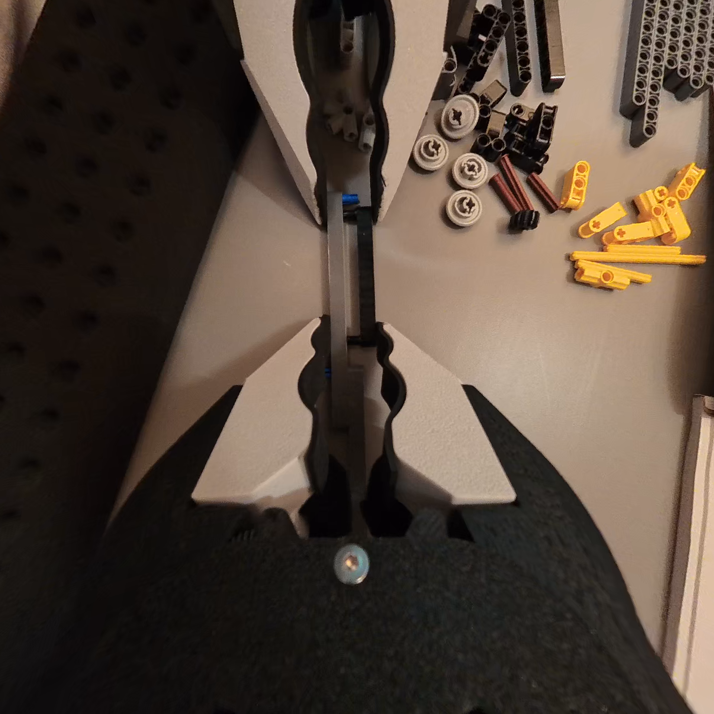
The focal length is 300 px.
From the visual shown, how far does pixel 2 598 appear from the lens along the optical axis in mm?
123

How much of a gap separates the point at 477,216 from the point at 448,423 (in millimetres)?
123

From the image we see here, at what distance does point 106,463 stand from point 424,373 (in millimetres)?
146

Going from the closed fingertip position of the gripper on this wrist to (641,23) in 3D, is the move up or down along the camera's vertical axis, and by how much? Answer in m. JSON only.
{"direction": "up", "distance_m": 0.163}

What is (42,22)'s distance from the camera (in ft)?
0.439

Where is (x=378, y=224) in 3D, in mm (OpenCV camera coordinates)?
(11, -70, 157)

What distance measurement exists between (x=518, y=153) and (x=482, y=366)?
11.1 cm

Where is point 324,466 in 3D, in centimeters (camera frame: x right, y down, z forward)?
(-0.9, 2.9, 8.0)

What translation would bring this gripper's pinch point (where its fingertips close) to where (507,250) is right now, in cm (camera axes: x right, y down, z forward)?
(8.1, -4.2, 0.7)

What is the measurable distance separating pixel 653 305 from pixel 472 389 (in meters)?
0.146

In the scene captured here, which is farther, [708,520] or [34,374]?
[708,520]

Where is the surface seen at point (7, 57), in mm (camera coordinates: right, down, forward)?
(-156, -134, 134)

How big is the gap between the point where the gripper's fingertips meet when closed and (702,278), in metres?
0.190

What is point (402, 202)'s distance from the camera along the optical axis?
0.159 meters

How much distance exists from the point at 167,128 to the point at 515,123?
0.172 m

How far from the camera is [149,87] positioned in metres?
0.135

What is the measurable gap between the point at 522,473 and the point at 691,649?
7.52 inches

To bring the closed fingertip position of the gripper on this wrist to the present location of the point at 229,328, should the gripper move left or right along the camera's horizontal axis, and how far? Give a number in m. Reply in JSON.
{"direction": "left", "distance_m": 0.064}

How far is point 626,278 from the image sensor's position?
0.153 metres

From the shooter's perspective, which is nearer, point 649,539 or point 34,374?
point 34,374

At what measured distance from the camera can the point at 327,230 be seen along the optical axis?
0.511 feet

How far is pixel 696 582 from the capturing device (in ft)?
0.489

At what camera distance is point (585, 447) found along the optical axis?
0.155 meters

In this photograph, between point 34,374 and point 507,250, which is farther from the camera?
point 507,250

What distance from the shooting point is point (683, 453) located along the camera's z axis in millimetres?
157
